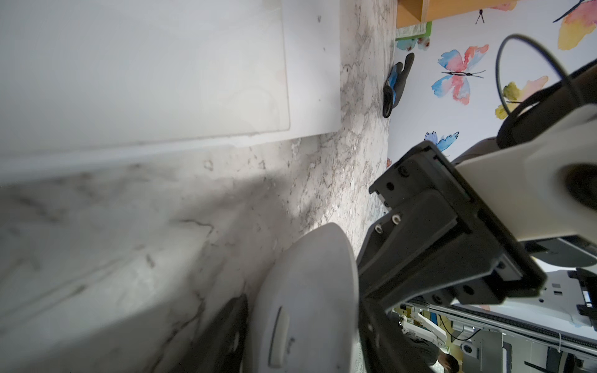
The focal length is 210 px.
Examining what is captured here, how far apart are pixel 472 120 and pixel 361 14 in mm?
575

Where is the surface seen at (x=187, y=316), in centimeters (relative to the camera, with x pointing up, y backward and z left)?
(-4.2, -7.5, 4.1)

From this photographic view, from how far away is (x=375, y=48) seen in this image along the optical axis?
35.4 centimetres

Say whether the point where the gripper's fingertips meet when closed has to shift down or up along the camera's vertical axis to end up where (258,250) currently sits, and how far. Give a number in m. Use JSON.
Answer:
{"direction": "up", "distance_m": 0.021}

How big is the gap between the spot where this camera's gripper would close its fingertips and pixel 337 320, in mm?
24

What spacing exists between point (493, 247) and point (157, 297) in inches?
5.59

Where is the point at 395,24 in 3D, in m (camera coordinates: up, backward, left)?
(0.427, -0.575, -0.258)

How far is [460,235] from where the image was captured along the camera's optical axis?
4.10 inches

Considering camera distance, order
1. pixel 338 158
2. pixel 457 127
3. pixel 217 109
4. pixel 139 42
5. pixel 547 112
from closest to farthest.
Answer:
pixel 139 42 < pixel 217 109 < pixel 547 112 < pixel 338 158 < pixel 457 127

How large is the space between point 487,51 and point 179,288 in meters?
0.851

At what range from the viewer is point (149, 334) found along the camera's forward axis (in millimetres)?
64

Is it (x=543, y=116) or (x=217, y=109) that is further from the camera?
(x=543, y=116)

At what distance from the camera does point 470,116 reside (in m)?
0.624

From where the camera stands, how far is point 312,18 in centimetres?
12.0

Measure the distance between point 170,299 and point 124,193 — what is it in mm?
36

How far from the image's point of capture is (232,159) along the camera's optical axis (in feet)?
0.287

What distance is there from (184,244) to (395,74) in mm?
628

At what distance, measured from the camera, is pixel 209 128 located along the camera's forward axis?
2.62 inches

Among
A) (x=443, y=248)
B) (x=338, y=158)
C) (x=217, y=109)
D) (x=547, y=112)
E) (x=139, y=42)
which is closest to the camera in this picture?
(x=139, y=42)

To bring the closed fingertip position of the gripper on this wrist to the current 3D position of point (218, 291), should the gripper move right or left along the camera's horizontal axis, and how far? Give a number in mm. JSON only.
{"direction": "left", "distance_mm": 35}

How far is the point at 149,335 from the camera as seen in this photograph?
0.064 meters

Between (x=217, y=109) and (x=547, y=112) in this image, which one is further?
(x=547, y=112)

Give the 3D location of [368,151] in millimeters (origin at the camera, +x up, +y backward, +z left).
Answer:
(65, -376, -121)

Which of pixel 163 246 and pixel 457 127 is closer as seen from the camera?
pixel 163 246

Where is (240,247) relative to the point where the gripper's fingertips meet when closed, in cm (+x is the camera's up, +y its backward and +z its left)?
(2.6, -0.1, 2.8)

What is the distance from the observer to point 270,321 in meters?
0.078

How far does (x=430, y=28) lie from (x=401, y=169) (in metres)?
0.737
